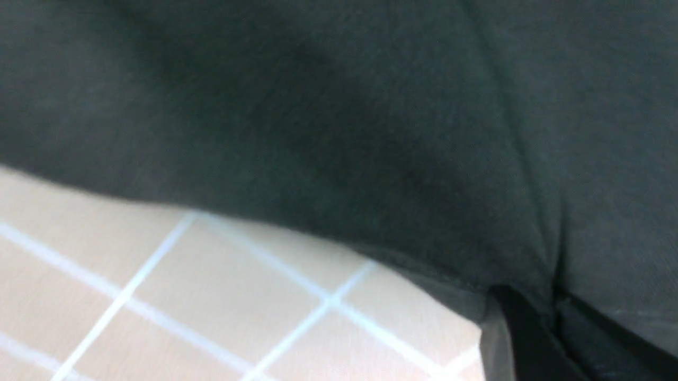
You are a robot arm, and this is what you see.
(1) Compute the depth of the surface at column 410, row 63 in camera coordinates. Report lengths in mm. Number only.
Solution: 118
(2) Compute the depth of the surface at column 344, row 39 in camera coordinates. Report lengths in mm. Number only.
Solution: 116
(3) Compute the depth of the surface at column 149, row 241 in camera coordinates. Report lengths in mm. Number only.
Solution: 139
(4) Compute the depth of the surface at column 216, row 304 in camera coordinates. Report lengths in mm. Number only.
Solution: 146
